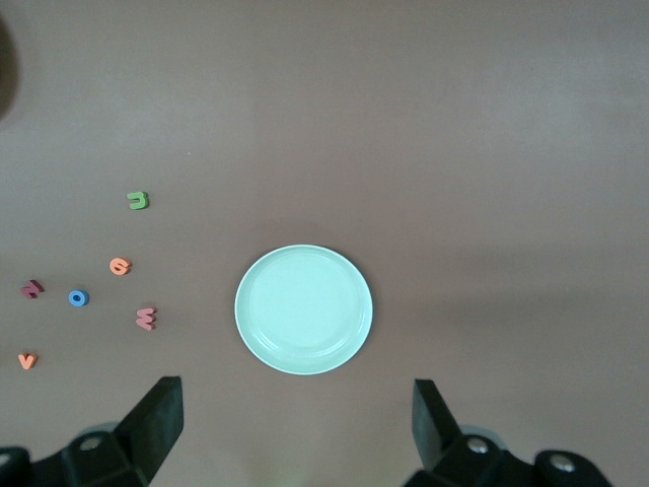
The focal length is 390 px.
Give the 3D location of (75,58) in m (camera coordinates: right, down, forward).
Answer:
(-0.341, -0.254, 0.527)

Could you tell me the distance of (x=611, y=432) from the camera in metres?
0.615

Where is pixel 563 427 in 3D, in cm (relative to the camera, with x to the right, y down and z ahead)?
(37.5, 29.0, 61.6)

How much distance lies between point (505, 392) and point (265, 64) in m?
0.600

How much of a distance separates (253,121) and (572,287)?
1.708ft

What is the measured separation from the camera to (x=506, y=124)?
20.99 inches

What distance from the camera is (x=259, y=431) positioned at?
2.074 ft

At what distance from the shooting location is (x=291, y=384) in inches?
24.19

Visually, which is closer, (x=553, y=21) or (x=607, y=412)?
(x=553, y=21)

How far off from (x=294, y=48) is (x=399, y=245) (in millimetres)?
304

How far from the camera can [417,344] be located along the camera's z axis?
0.596 m

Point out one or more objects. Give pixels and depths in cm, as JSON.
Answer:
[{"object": "green plate", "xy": [302, 309], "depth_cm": 58.4}]

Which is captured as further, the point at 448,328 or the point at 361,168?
the point at 448,328

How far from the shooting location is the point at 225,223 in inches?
22.31

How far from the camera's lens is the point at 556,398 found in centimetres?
60.8

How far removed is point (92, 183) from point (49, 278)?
0.166 m

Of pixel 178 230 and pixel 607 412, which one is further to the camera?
pixel 607 412

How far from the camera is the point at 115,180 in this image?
1.831 feet
